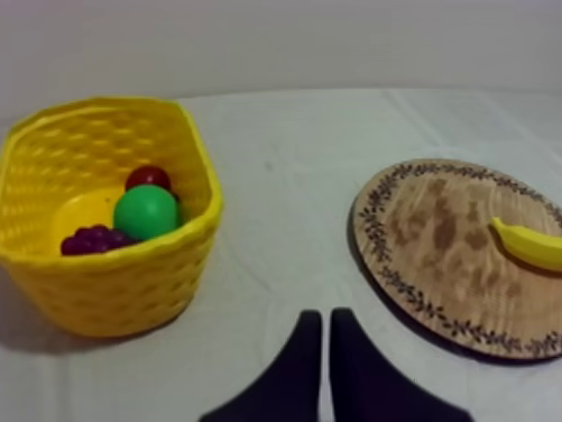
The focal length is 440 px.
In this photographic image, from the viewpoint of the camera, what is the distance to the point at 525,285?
0.340 meters

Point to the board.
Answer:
(445,251)

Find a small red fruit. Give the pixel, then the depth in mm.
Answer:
(149,175), 415 mm

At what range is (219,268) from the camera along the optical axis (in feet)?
1.221

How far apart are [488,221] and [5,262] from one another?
42.6 centimetres

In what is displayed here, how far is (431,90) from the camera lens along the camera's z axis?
68.1 cm

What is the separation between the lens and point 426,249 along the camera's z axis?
1.231ft

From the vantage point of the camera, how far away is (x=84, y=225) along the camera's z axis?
1.306ft

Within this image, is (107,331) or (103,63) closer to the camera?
(107,331)

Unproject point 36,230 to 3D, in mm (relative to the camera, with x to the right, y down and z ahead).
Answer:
(-224, 17, 351)

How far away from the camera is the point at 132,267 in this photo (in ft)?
0.838

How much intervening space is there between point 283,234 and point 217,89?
308 mm

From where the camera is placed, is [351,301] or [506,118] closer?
[351,301]

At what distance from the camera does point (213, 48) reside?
1.892ft

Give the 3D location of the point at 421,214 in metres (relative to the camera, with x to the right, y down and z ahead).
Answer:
(0.138, 0.004, 0.414)

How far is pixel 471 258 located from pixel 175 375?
0.894 ft

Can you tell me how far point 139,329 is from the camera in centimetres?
30.8

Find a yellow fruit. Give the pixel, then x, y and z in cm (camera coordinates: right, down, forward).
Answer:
(551, 250), at (25.6, 3.8, 35.5)

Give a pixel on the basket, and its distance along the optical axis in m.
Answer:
(109, 285), 0.257 m

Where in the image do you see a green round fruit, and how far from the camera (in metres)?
[146, 211], 0.355 metres

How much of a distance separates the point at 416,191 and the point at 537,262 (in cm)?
14.8

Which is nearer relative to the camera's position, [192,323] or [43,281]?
[43,281]
